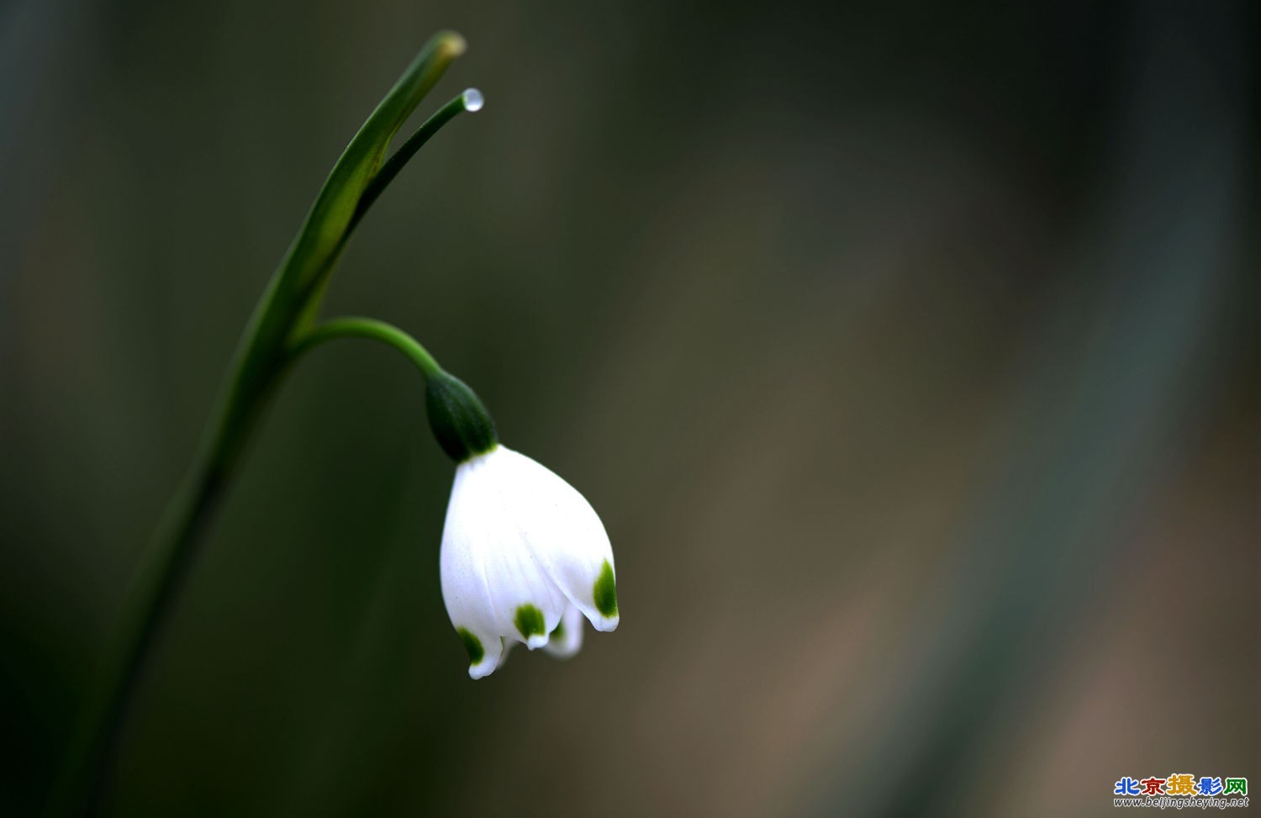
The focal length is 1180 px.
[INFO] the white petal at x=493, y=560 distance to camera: 4 inches.
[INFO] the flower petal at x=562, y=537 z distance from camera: 4 inches.
